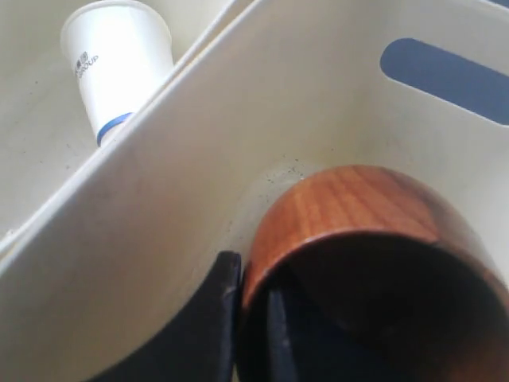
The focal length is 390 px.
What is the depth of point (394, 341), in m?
0.124
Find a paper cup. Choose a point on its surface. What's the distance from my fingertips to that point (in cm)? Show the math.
Where the fingertips would meet: at (251, 278), depth ≈ 12.0 cm
Paper cup: at (115, 41), depth ≈ 24.4 cm
Forward = object depth − fingertip depth = 24.4 − 12.0 = 12.4 cm
Right of the fingertips ≈ -8.4 cm
Down from the fingertips ≈ -11.4 cm
Straight-line distance = √(forward² + right² + down²) = √(12.4² + (-8.4)² + (-11.4)²) = 18.8 cm
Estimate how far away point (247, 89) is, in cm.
18.6
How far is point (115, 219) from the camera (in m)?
0.121
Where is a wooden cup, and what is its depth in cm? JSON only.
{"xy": [449, 309], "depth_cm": 11.4}
